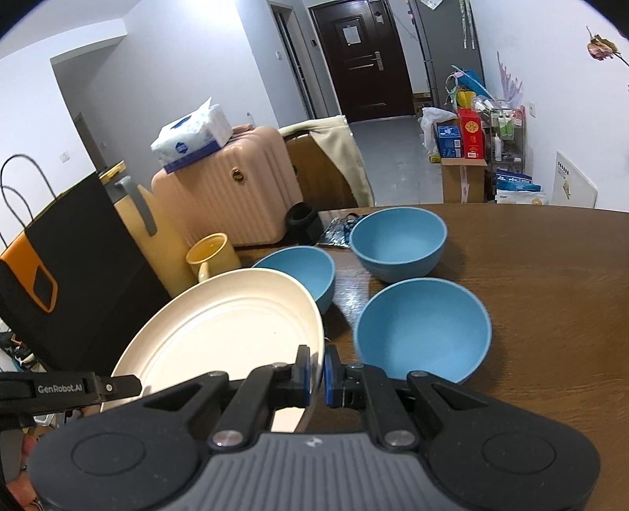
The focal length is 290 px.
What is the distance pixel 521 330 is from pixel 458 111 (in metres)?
1.83

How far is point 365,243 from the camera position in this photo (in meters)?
0.47

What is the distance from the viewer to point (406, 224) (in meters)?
0.47

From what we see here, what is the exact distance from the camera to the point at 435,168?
7.560 feet

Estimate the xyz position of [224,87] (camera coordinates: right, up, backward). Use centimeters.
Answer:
(-86.0, 185.4, -219.6)

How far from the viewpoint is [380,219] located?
47.8 cm

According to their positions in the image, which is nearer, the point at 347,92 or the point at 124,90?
the point at 124,90

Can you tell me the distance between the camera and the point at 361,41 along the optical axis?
315.0 centimetres

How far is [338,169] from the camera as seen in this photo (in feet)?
2.35

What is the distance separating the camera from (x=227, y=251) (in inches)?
21.42

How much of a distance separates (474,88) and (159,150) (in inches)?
92.52

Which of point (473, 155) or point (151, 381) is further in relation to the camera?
point (473, 155)

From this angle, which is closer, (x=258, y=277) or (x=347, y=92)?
(x=258, y=277)

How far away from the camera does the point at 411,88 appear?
3485 mm

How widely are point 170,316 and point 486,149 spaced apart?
2.03 metres

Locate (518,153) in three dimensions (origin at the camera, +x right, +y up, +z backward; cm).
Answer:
(138.6, 89.9, -150.1)

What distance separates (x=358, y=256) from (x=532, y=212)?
411mm
